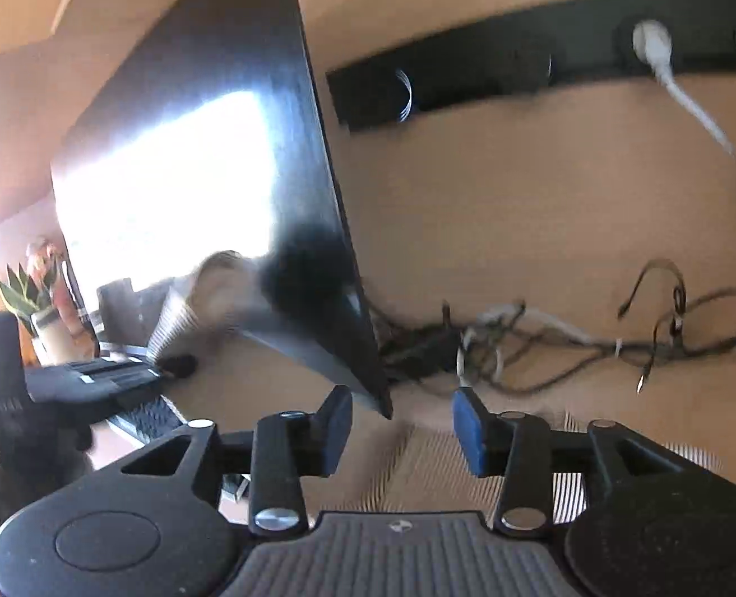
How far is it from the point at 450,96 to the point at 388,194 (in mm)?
148

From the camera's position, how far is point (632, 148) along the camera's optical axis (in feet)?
1.032

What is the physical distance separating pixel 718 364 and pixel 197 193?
0.565 meters

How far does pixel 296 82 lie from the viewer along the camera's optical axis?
0.864ft

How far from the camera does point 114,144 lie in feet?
1.445

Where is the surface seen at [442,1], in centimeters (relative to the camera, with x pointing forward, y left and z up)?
(34.4, -7.1, 30.5)

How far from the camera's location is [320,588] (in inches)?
1.67

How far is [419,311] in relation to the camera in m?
0.543

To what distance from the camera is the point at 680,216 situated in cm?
31.2

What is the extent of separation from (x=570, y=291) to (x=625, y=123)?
0.188m

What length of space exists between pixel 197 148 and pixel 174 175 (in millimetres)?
55

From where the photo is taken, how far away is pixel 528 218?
0.407m

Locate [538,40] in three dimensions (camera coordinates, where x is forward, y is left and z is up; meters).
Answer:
(0.307, -0.154, 0.240)

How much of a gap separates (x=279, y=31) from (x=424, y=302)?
369 millimetres

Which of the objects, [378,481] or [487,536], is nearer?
[487,536]

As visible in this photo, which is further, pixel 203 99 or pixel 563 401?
pixel 563 401

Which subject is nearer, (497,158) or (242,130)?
(242,130)

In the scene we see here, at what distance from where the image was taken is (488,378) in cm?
44.1

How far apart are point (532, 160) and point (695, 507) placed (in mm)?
392

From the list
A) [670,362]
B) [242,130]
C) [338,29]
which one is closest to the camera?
[242,130]

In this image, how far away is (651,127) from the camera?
29.5 cm

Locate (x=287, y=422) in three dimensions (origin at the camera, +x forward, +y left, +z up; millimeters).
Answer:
(94, 19, -29)

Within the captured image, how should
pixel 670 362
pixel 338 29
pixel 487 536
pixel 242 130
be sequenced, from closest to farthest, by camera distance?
pixel 487 536 < pixel 242 130 < pixel 670 362 < pixel 338 29
